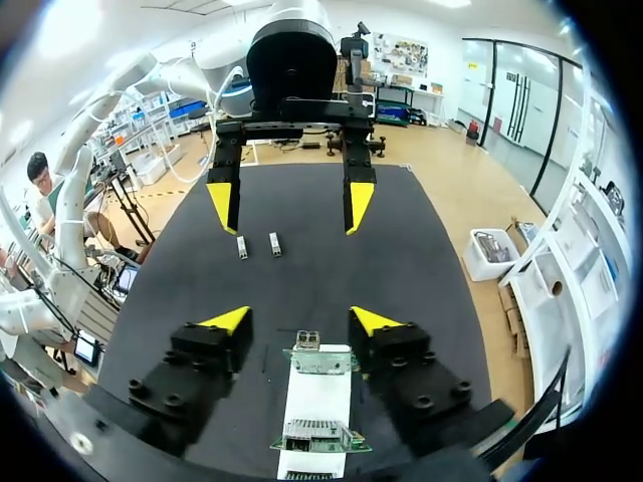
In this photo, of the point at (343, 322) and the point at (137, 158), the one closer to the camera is the point at (343, 322).
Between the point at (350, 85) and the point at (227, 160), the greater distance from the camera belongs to the point at (350, 85).
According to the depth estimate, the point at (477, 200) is five feet from the camera.
